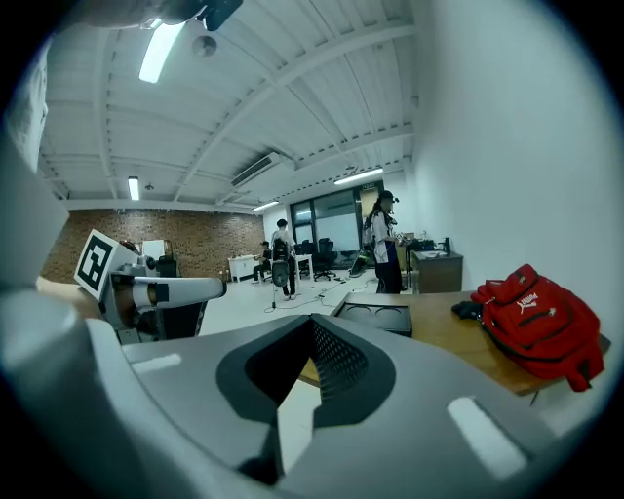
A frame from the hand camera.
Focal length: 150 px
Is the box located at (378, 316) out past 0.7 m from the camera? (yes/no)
no
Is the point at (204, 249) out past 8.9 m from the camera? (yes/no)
no
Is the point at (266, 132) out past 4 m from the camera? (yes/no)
no
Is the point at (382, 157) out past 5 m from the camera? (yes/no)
no
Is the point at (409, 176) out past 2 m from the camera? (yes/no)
yes
